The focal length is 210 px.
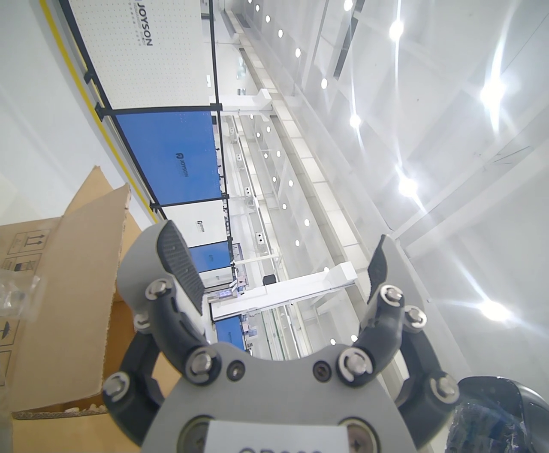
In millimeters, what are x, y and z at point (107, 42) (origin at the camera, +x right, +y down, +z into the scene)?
(-1365, -1452, 1459)

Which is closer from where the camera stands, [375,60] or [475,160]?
[475,160]

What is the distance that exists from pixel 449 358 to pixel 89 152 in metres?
6.435

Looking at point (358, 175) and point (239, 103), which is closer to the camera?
point (358, 175)

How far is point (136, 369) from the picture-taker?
0.072 metres

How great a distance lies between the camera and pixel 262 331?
23.878 feet

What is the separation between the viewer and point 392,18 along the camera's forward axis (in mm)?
3714

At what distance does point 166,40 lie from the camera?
5.115 ft

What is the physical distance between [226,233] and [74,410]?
3849 mm

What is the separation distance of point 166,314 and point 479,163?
4.674 meters

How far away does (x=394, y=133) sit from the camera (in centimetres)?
442.8

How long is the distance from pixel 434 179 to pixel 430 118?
1171mm

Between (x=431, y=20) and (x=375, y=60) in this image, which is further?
(x=375, y=60)

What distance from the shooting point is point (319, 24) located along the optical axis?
5235mm

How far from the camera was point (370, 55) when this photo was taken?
441.8 cm

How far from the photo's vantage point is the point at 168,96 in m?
1.901

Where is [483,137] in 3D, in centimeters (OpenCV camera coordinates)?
(328.0, -143.8, 304.8)
